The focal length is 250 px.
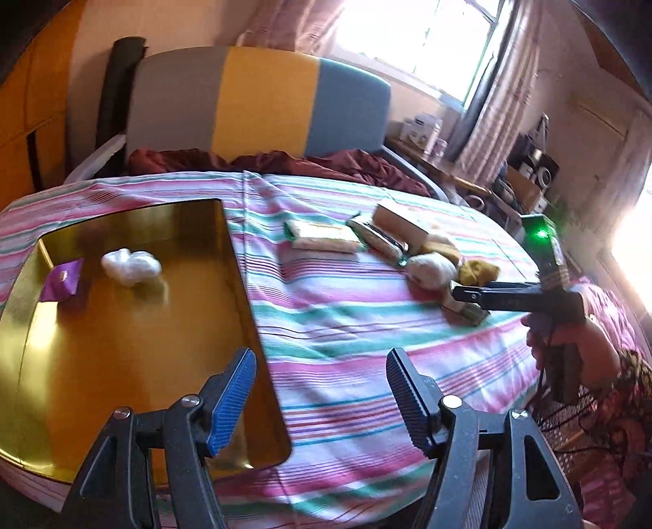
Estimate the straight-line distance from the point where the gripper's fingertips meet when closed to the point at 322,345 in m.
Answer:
0.101

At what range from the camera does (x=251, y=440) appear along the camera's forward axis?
0.506 feet

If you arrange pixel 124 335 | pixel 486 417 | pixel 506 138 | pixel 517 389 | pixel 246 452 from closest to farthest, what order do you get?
pixel 486 417 → pixel 246 452 → pixel 124 335 → pixel 517 389 → pixel 506 138

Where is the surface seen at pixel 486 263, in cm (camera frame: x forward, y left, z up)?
(32.5, -25.5, 3.3)

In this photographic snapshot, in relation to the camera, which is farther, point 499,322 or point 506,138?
point 506,138

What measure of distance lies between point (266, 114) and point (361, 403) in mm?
986

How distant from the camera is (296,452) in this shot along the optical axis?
15.2 centimetres

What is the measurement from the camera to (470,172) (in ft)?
4.739

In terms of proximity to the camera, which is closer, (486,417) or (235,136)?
(486,417)

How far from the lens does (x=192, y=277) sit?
0.805 ft

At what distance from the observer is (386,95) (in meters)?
0.880

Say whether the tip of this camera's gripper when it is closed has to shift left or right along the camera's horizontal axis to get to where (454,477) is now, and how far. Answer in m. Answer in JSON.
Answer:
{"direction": "right", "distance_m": 0.034}

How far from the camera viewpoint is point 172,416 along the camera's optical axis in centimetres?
6.3

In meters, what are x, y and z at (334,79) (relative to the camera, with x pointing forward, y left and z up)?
(0.774, -0.058, 0.845)

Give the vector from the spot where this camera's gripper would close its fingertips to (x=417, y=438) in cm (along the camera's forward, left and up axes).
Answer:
(-5.9, -3.4, -1.9)

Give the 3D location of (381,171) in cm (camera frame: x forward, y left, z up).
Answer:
(74.8, -19.9, 37.3)

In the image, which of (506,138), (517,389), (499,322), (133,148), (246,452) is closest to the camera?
(246,452)

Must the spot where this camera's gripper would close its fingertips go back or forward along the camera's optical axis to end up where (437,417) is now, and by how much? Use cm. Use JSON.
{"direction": "back", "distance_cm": 6.2}

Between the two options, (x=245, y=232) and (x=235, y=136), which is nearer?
(x=245, y=232)

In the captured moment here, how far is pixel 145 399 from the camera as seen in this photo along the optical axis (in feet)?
0.490

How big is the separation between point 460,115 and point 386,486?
201.6 centimetres

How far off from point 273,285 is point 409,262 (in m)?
0.186

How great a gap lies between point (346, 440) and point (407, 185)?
813 millimetres

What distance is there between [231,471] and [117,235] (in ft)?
0.942

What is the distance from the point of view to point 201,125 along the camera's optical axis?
72.2 cm

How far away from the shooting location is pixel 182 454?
0.049 metres

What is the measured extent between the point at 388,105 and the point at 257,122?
23.84 inches
